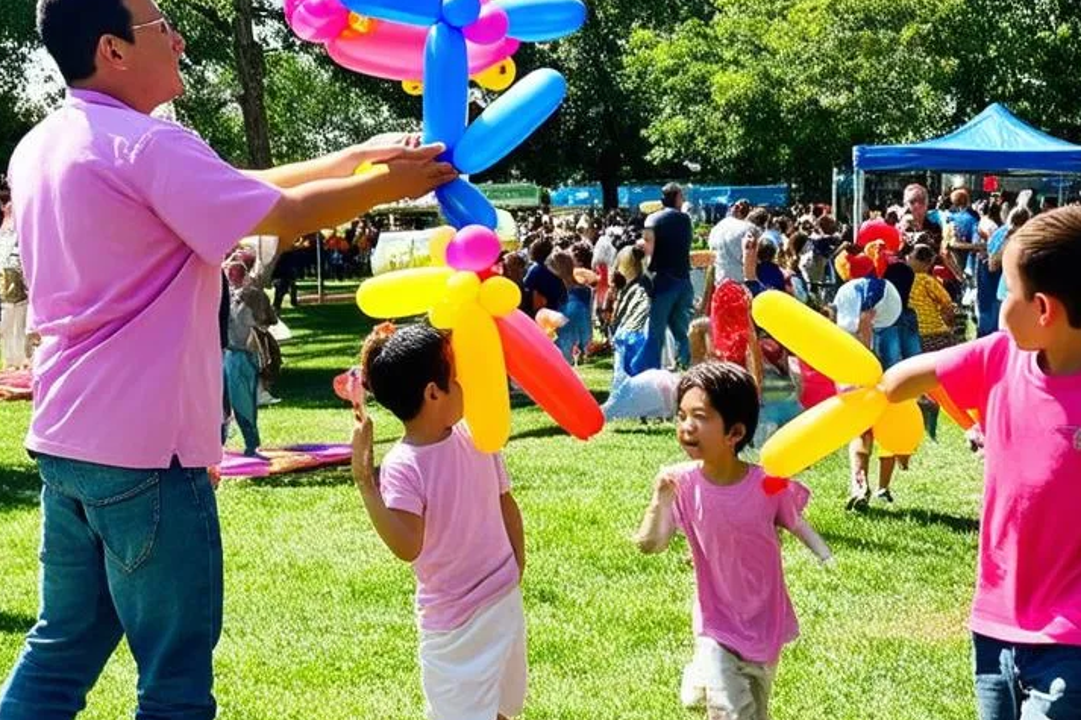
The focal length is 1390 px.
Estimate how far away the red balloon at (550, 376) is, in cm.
324.0
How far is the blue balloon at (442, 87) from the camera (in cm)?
310.9
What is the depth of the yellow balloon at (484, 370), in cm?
312.7
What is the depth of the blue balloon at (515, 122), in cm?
315.6
